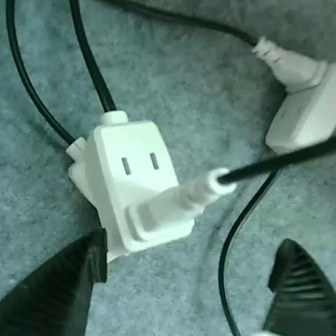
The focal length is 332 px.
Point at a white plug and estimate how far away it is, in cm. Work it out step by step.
Position in the image: (160, 209)
Edge pixels: (174, 187), (189, 221)
Apparent span = sqrt((189 - 174)^2 + (221 - 187)^2) = 37 px
Actual span: about 1.4 cm
Distance from the camera = focal length * actual span / apparent span = 332 * 1.4 / 37 = 12.6 cm
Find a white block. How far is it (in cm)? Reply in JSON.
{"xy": [128, 173], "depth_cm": 14.3}
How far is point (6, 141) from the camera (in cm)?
15.8
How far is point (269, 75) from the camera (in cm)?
20.2
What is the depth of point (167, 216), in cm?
12.3
